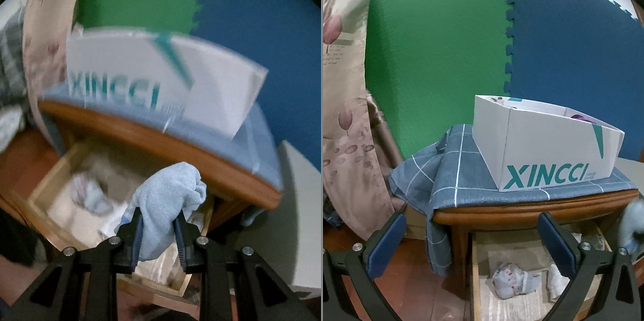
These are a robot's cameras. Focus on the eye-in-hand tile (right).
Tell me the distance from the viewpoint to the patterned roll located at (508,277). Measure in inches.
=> The camera is 9.4 inches from the patterned roll located at (508,277).
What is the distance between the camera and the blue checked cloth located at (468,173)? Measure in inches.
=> 9.6 inches from the camera.
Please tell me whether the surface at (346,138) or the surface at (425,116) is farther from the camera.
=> The surface at (425,116), I'd say.
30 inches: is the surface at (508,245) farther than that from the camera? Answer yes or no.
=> no
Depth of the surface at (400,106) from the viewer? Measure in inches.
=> Estimated at 21.6 inches.
